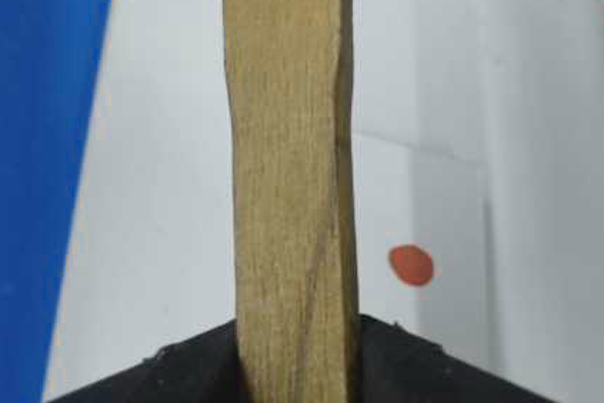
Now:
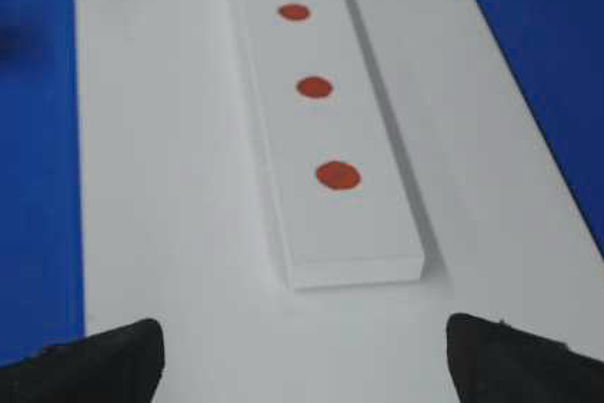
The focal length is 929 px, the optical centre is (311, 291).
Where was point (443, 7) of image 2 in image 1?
[603, 267]
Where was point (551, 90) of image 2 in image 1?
out of view
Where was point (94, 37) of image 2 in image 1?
[105, 207]
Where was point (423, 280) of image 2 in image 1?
out of view
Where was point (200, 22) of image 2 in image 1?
hidden
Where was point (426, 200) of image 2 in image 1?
out of view
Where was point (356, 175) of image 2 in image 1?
out of view
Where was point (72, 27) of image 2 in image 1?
[74, 168]
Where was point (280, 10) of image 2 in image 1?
[392, 253]
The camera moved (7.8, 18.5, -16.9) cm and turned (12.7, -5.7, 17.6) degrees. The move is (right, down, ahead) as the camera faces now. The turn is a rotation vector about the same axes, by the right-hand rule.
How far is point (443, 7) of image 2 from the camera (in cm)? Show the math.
In image 1: (603, 267)
Lens distortion: small
Without the rotation = (603, 267) rotated by (-12.7, 5.7, -17.6) degrees = (720, 368)
Parallax in y = 368 - 7 = 361 px
Pixels from centre = 368 - 291 = 77 px
Depth = (focal length × move down - pixels from centre × move ahead) / parallax = (929 × 18.5 - 77 × (-16.9)) / 361 = (17186.5 - (-1301.3)) / 361 = 18487.8 / 361 = 51.2 cm
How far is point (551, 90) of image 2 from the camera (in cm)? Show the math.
In image 1: out of view, so can't triangulate
Depth by eye ≈ 47.9 cm
